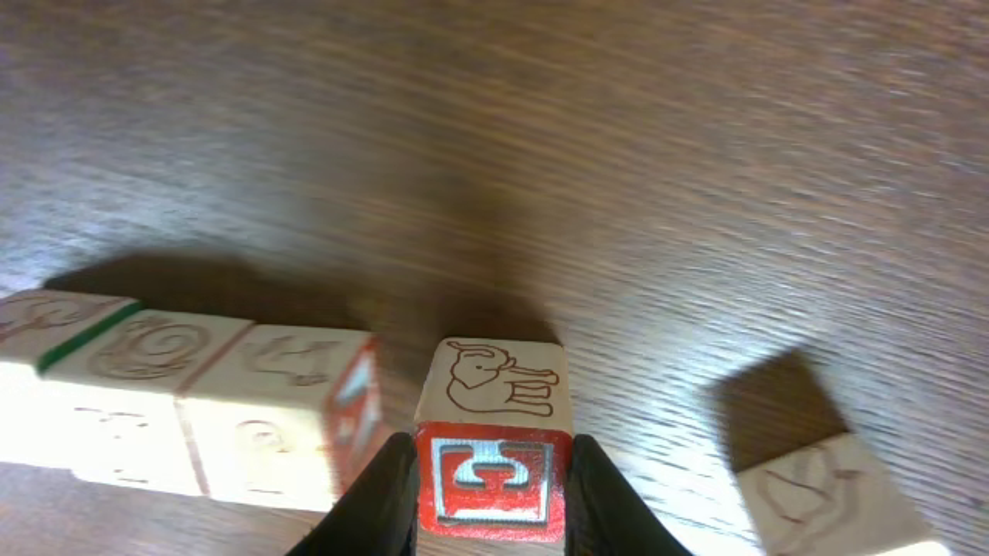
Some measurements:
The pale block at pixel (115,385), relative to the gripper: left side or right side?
left

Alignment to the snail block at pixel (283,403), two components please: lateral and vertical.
left: 4.1 cm, up: 0.7 cm

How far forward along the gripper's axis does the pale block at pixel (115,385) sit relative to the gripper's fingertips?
about 1.0 cm

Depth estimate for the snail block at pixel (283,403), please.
about 9.9 cm

